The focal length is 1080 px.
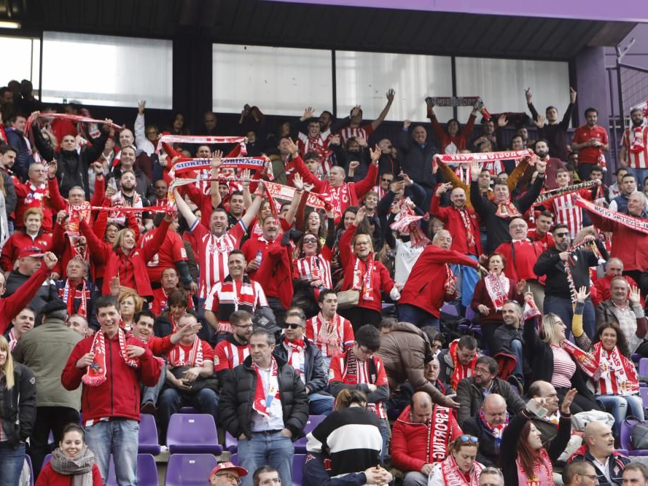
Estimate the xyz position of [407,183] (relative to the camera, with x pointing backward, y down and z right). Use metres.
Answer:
(-14.92, -0.82, 1.15)

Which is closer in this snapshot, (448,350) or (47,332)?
(47,332)

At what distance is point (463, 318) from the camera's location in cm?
1343

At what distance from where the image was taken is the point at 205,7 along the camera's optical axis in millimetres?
20236

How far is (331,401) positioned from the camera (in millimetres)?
10408

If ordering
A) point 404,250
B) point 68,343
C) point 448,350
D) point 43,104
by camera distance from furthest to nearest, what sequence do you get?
point 43,104, point 404,250, point 448,350, point 68,343

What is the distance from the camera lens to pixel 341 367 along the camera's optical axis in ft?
32.8

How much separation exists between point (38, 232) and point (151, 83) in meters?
9.31

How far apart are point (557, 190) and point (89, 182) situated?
6996 millimetres

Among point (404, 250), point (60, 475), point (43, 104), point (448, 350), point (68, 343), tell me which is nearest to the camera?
point (60, 475)

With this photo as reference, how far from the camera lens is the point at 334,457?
311 inches

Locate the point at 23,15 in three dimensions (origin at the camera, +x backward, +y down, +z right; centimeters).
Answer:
(-2045, -434, -573)

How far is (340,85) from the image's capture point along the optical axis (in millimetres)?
22397

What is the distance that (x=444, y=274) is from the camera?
12.5 meters

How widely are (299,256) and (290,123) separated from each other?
8846 mm

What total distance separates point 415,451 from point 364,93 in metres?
13.7

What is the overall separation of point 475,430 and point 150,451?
2960 mm

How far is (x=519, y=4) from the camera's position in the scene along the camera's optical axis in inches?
687

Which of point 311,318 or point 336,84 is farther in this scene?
point 336,84

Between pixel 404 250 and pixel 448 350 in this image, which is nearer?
pixel 448 350

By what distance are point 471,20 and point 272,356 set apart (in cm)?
1387

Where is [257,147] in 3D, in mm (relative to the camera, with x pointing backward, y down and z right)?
(-20203, -1794, -1246)

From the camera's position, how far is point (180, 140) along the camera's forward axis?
16.6 metres
